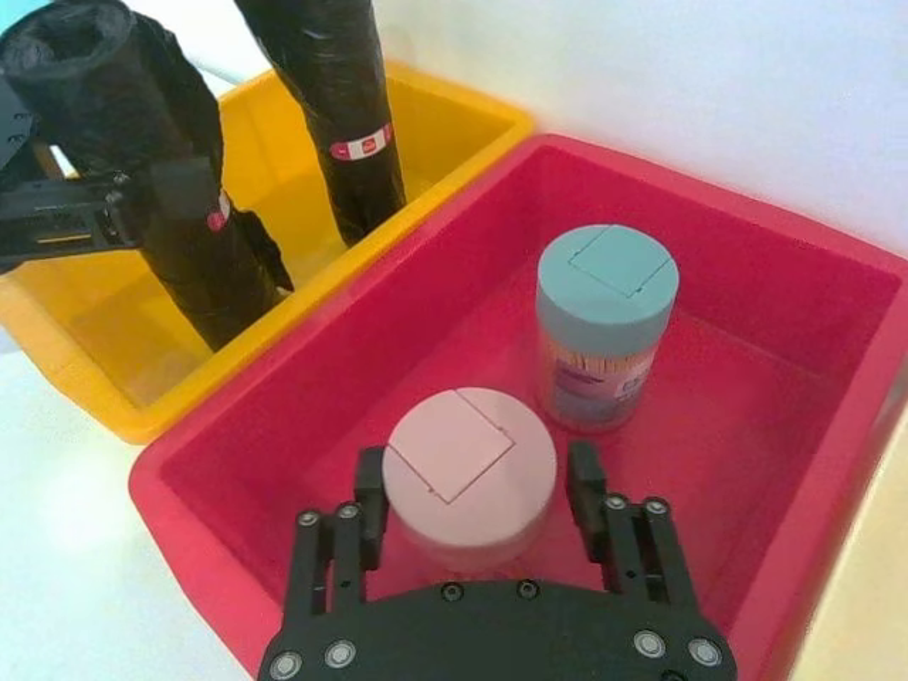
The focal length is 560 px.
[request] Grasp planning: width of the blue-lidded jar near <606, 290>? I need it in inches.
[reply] 1.8 inches
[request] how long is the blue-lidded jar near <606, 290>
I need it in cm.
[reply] 8.7 centimeters
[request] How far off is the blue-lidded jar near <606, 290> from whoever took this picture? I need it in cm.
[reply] 19.2 centimeters
